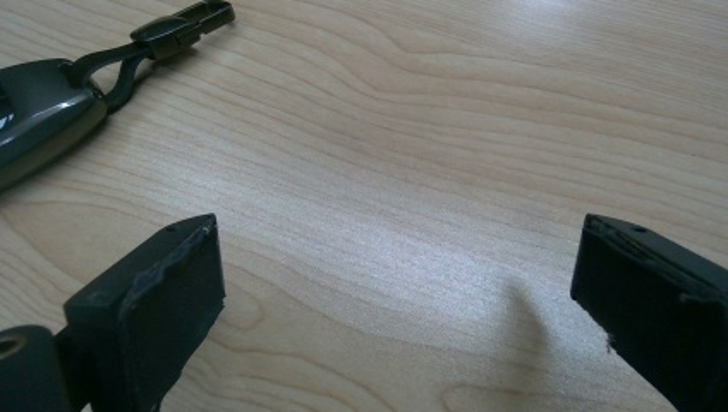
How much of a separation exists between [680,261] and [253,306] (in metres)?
0.103

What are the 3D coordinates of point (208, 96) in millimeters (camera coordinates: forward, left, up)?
(150, 62, 44)

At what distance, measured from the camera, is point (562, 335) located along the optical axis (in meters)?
0.108

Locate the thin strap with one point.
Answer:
[107, 69]

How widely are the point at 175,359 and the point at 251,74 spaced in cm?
12.1

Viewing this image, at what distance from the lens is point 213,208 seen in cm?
12.8

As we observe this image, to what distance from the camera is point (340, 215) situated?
0.126 meters

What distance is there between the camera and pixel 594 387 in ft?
0.334

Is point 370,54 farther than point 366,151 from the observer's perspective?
Yes

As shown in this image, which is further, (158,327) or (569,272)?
(569,272)

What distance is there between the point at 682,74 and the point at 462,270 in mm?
128

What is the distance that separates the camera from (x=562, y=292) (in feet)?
0.370

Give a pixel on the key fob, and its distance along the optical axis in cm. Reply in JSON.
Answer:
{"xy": [38, 117], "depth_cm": 12.4}

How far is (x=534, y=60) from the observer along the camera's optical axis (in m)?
0.155

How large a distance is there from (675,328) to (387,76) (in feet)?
0.407

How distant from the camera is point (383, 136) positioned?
13.9 centimetres

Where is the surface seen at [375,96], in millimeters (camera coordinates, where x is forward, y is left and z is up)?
(148, -5, 43)

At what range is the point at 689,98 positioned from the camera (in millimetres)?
145

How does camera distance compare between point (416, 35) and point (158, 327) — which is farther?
point (416, 35)
